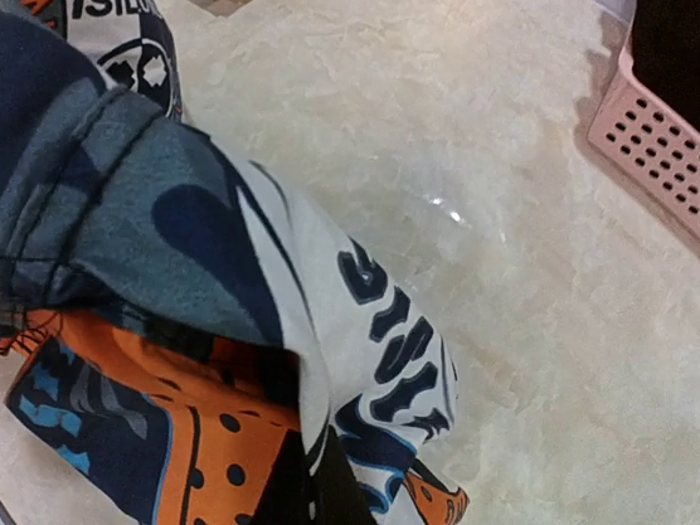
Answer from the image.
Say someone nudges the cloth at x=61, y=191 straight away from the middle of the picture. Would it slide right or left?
left
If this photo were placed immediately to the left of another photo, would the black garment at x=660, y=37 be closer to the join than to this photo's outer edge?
yes
